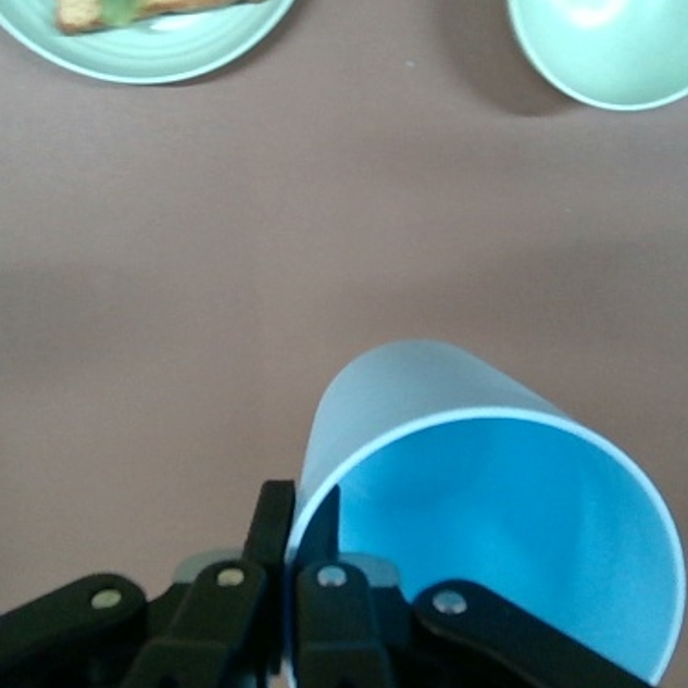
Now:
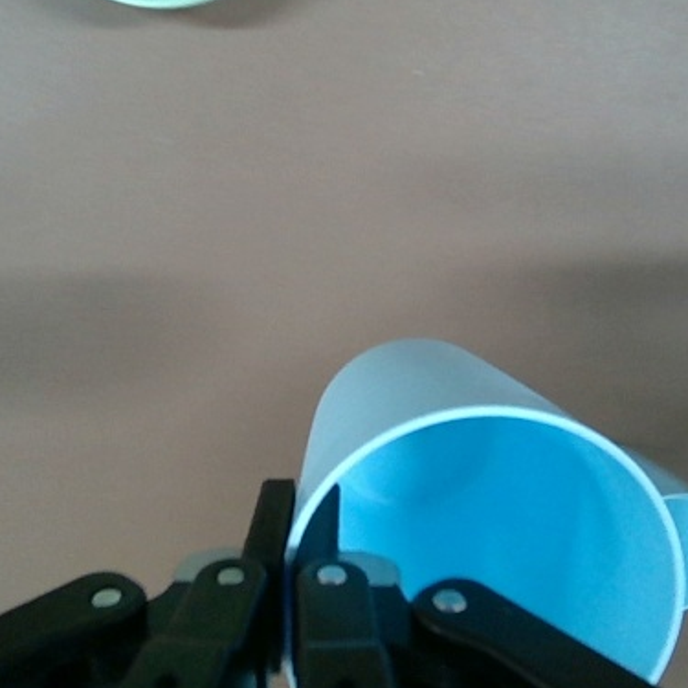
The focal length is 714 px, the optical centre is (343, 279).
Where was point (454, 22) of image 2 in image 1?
out of view
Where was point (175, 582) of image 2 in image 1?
on the gripper
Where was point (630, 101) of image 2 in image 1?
out of view
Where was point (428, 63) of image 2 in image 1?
out of view
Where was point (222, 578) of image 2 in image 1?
on the gripper
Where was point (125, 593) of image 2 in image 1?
on the gripper
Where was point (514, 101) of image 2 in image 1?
out of view
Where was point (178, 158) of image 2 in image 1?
[578, 225]
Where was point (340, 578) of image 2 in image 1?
on the gripper
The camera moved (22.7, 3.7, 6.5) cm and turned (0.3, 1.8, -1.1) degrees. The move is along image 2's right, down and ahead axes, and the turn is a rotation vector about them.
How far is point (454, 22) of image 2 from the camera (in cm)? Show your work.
Same point in image 1: out of view, so can't triangulate
Depth by eye: about 38.9 cm
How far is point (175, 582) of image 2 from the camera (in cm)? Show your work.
Same point in image 1: it moves with the camera, so can't triangulate
Depth by eye: about 12.4 cm
